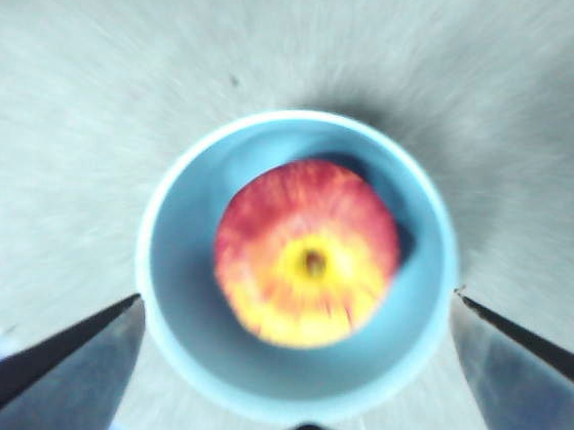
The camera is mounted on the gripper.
Question: between the spot at pixel column 491, row 364 and the spot at pixel column 111, row 236 which is further from camera
Answer: The spot at pixel column 111, row 236.

Question: between the spot at pixel column 559, row 378 and the spot at pixel column 529, row 275 which is further from camera
Answer: The spot at pixel column 529, row 275.

Question: Taking depth into account, what's the distance between the spot at pixel column 350, row 26 and the spot at pixel column 529, row 275 in mm?
Answer: About 147 millimetres.

Question: Checking: how far is the spot at pixel column 157, row 377 from my camera right now in mm?
Answer: About 244 millimetres.

Question: How far does the spot at pixel column 421, row 420 lie from the point of view of this shot in mm?
Answer: About 236 millimetres.

Question: What's the depth of the spot at pixel column 350, row 26 in this frame in mm?
Answer: About 215 millimetres.

Question: What distance is there between the spot at pixel column 421, row 420 and the spot at pixel column 559, row 378 in mm?
Answer: About 168 millimetres.

